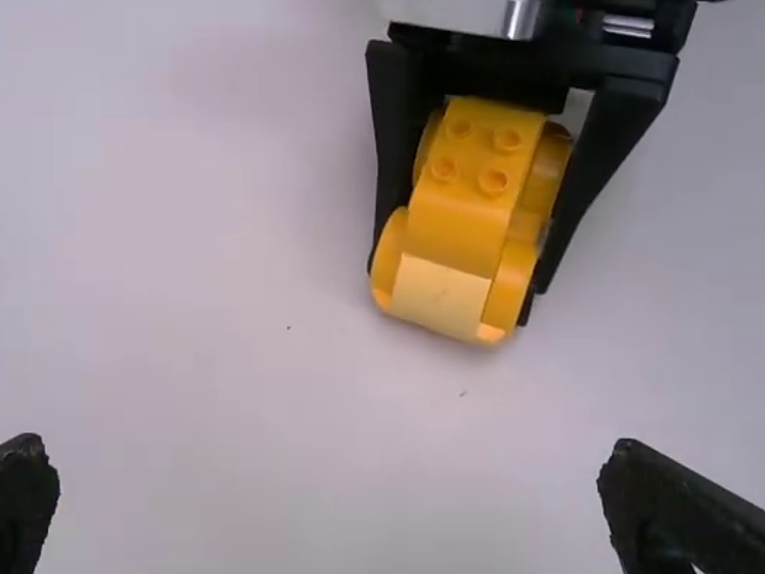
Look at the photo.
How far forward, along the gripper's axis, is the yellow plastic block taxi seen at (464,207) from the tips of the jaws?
0.104 m
